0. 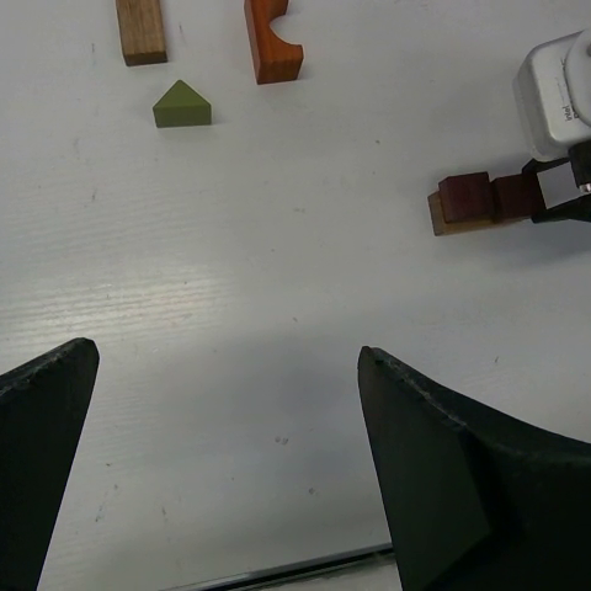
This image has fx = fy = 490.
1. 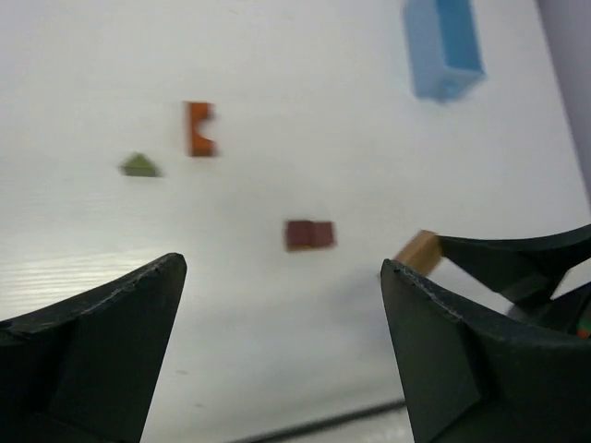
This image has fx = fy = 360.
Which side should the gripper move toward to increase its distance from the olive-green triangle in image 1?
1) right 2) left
1) right
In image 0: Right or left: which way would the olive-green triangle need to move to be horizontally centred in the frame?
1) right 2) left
1) right
